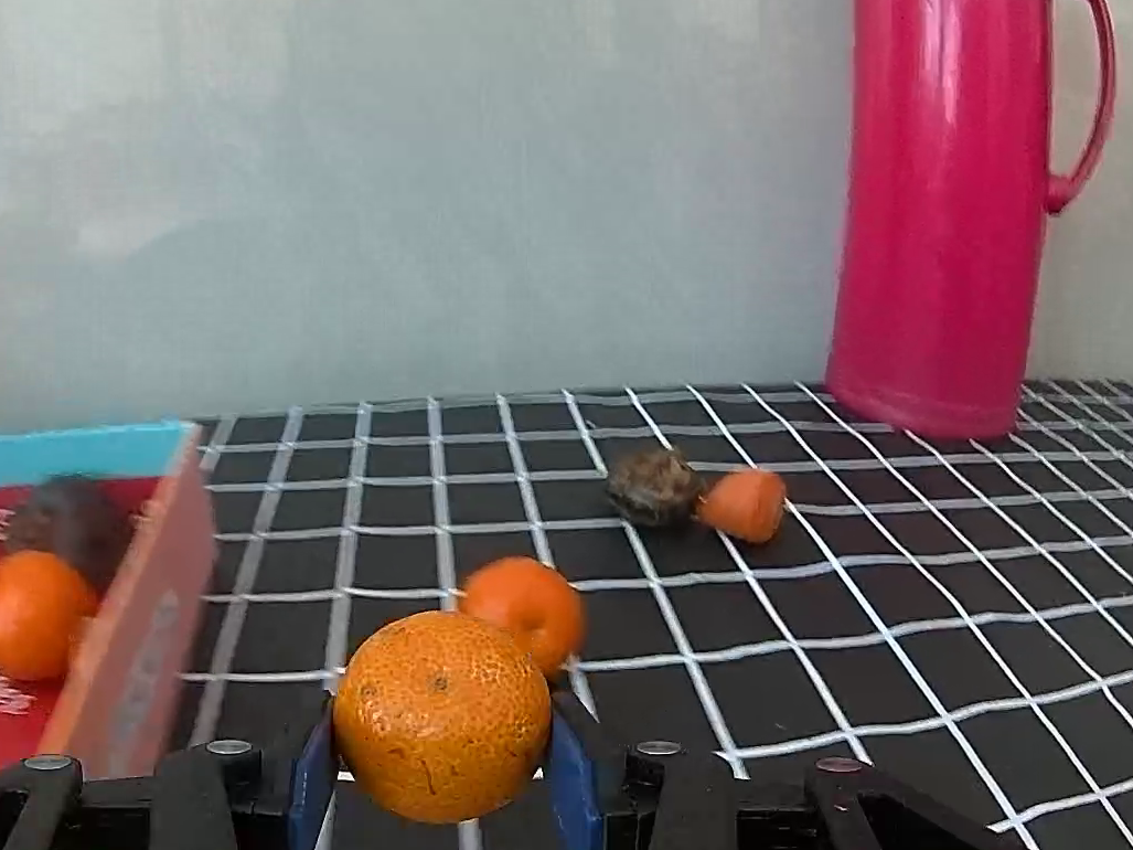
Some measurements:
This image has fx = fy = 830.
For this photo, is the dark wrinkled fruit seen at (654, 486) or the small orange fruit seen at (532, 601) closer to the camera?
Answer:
Should be the small orange fruit.
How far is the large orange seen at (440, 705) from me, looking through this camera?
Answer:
4.7 inches or so.
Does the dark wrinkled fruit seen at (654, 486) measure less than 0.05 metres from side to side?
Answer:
Yes.
